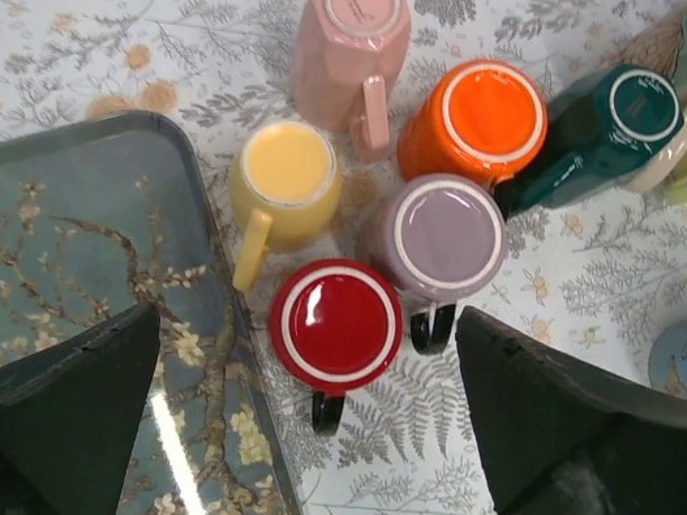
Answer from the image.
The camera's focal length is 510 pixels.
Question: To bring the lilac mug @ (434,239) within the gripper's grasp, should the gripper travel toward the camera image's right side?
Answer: yes

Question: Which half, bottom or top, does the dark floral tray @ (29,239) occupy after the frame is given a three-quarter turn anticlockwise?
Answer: top

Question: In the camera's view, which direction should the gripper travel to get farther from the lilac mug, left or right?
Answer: left

